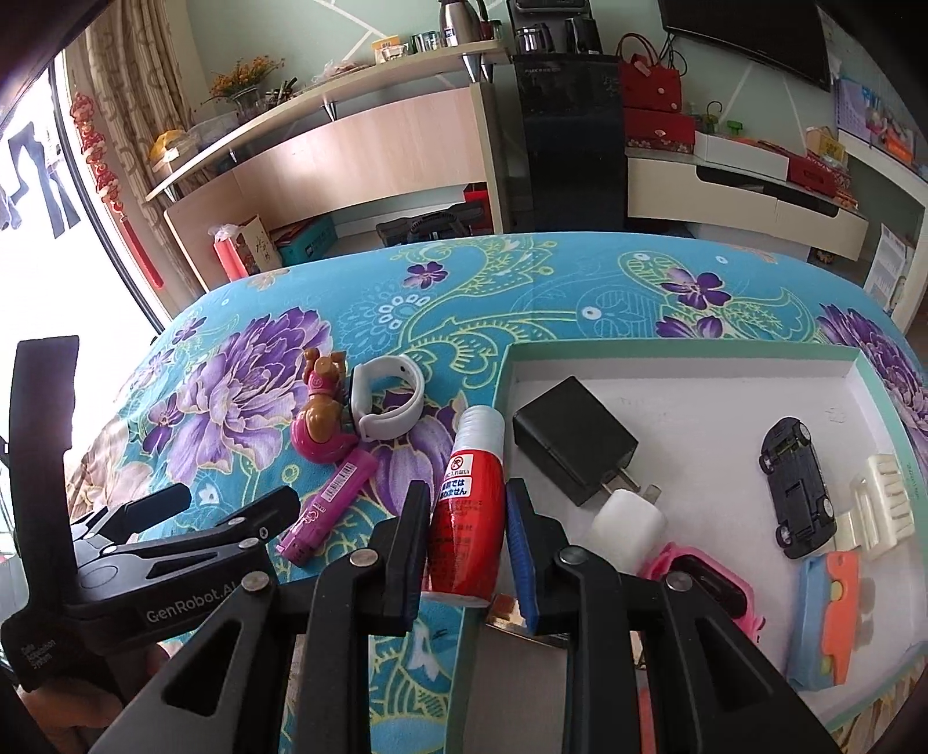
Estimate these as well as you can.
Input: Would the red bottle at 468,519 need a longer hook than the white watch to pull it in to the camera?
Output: no
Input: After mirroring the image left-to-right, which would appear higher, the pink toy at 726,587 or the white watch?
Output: the white watch
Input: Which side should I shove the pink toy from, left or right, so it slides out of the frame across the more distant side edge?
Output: right
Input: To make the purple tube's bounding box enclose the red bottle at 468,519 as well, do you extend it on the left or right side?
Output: right
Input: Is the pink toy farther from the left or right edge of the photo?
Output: left
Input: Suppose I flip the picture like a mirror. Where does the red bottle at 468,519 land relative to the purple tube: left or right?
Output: left
